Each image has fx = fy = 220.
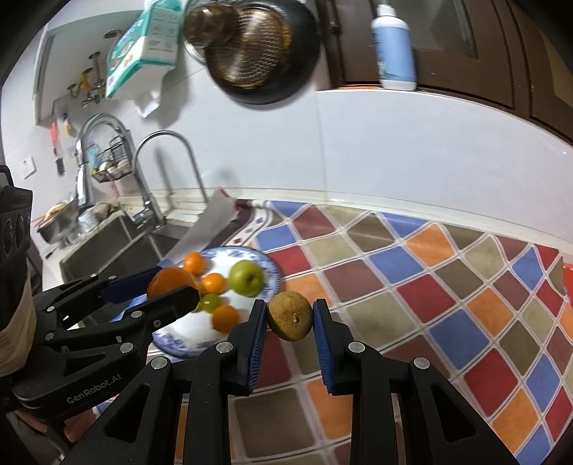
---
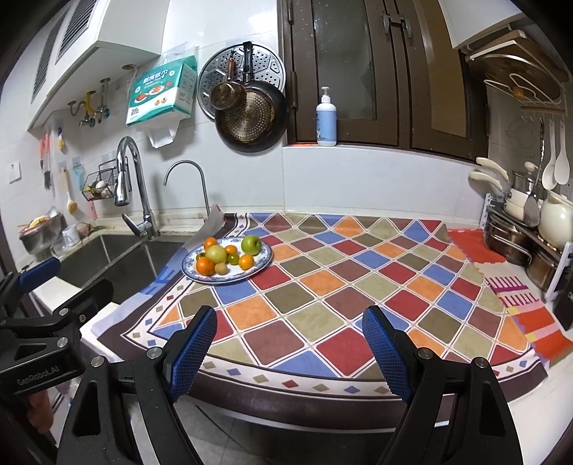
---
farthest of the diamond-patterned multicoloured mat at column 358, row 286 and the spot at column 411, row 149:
The spot at column 411, row 149
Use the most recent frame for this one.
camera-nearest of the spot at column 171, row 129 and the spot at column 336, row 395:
The spot at column 336, row 395
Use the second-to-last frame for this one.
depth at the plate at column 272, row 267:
0.33 m
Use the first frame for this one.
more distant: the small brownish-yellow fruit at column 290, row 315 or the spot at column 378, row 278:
The spot at column 378, row 278
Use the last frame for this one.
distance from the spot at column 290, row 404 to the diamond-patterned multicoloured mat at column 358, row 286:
0.26 m
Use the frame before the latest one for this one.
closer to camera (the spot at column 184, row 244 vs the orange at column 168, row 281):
The orange at column 168, row 281
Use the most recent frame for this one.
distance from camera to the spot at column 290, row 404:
0.21 m
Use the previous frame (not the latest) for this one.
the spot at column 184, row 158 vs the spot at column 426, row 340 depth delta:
0.31 m
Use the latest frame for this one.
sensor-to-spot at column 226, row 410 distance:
0.20 m
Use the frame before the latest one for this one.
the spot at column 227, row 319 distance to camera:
0.24 m
